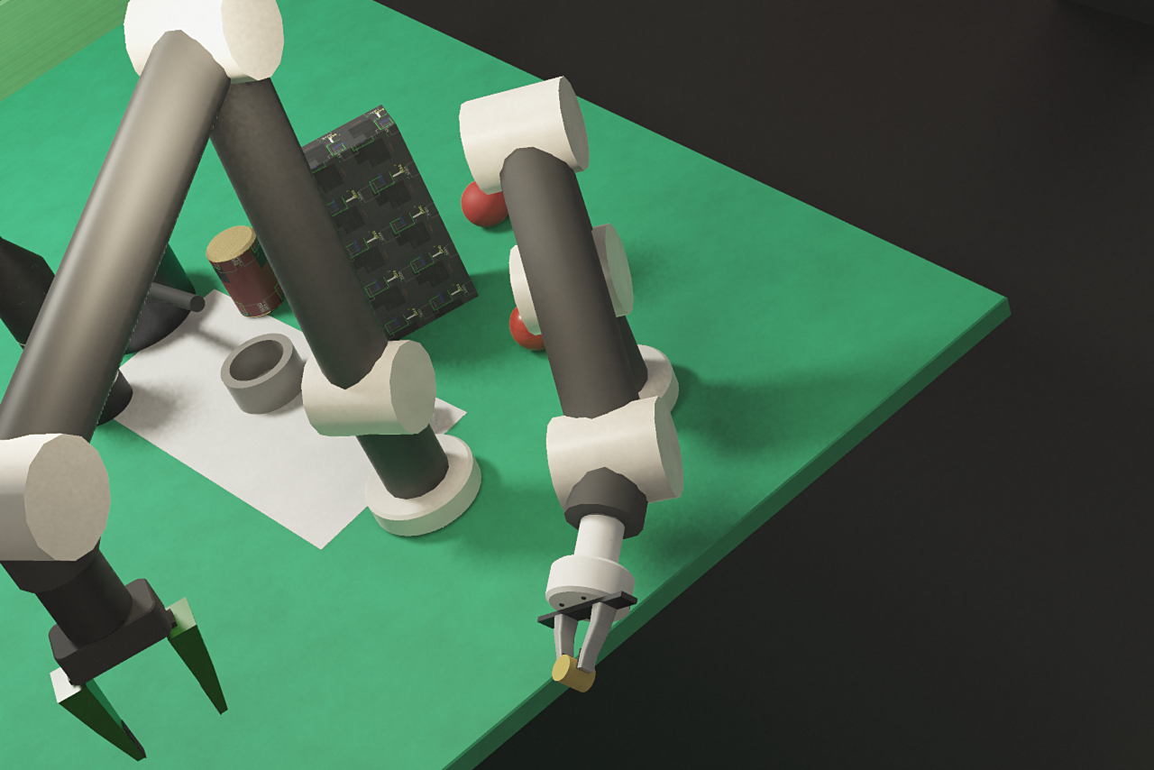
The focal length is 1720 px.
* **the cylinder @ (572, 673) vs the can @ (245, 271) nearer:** cylinder
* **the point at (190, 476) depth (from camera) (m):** 2.17
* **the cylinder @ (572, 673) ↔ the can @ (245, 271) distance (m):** 0.97
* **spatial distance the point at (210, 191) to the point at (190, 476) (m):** 0.66
